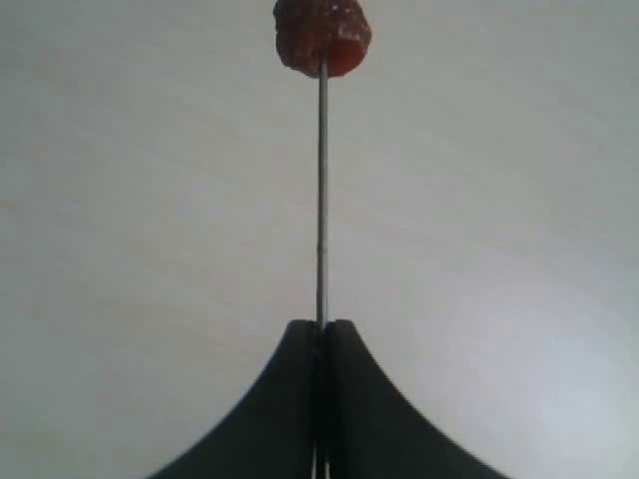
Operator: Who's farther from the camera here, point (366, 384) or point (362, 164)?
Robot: Point (362, 164) is deeper.
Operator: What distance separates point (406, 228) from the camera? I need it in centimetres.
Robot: About 32.8 centimeters from the camera.
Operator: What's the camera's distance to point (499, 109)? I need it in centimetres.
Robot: 35.8 centimeters from the camera.
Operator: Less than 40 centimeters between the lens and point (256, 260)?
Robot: Yes
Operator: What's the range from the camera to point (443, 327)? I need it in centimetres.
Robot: Close to 33.0 centimeters.
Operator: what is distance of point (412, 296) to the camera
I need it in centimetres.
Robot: Looks like 32.5 centimeters.
